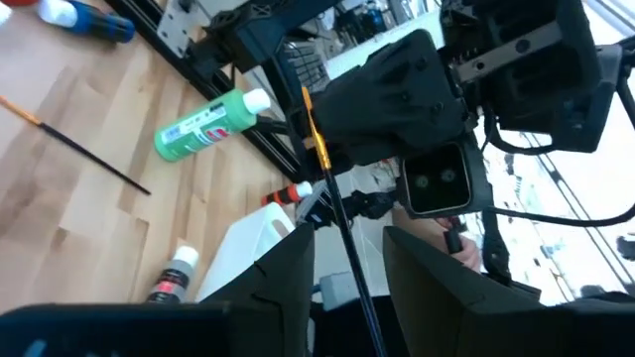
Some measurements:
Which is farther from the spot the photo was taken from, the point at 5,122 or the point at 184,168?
The point at 184,168
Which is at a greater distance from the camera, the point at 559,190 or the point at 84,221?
The point at 559,190
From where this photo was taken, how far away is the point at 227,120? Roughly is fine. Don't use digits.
Three hundred ninety-four millimetres
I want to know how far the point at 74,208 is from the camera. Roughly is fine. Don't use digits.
Three hundred five millimetres
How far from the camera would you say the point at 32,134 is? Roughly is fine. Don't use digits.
Two hundred ninety-three millimetres
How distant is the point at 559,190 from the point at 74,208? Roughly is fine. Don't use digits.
Three thousand five hundred forty-two millimetres
